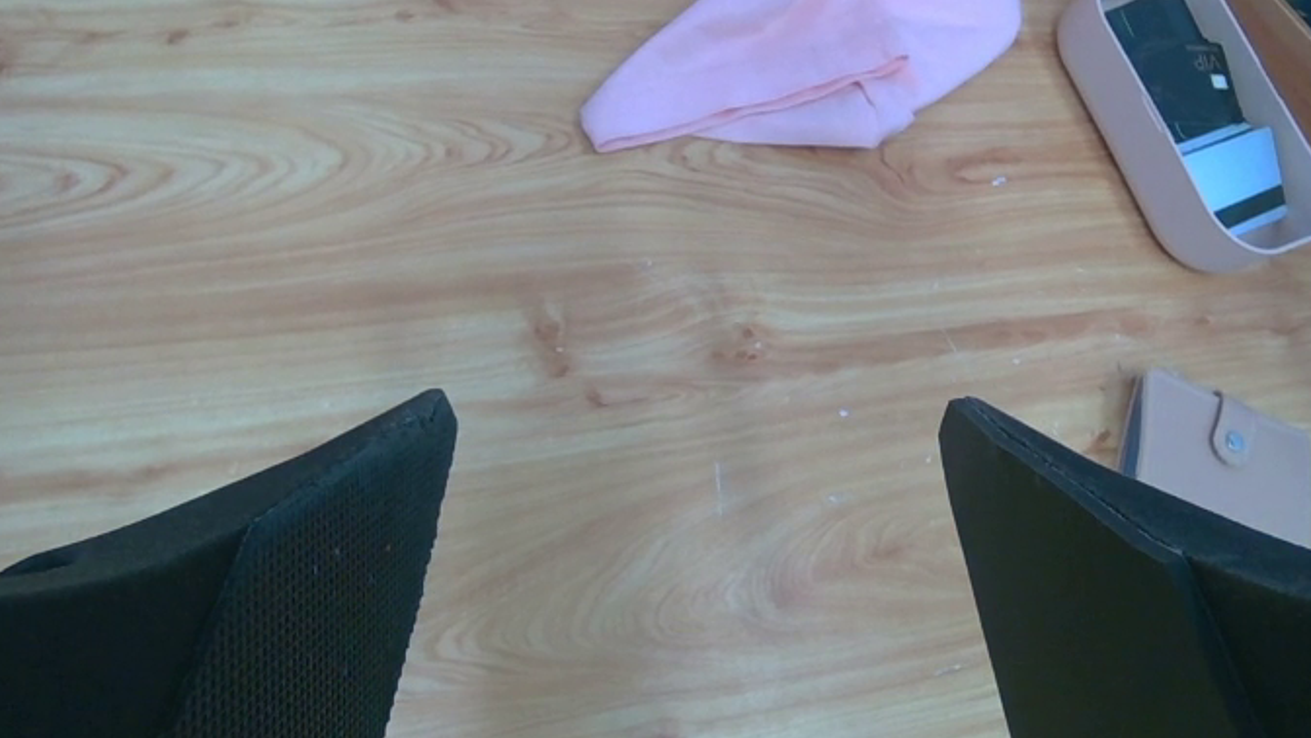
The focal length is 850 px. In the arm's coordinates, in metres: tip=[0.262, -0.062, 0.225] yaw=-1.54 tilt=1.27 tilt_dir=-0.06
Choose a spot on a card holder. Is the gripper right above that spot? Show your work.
Card holder: at (1210, 450)
Spot straight below the gripper: (559, 532)
Offset right in the picture ≈ 0.321 m
Offset up in the picture ≈ 0.052 m
Picture right, in the arm's axes = (cos(yaw), sin(yaw)) = (cos(-1.54), sin(-1.54)) = (0.031, -1.000)
Picture up, in the arm's axes = (-sin(yaw), cos(yaw)) = (1.000, 0.031)
Move = offset right × picture right + offset up × picture up = 0.321 × (0.031, -1.000) + 0.052 × (1.000, 0.031) = (0.062, -0.319) m
Goal = tip + move = (0.262, -0.062) + (0.062, -0.319) = (0.324, -0.381) m
Distance to move = √(0.062² + (-0.319)²) = 0.325 m
Lined up (within 0.02 m)? 0.325 ≥ 0.02, so no
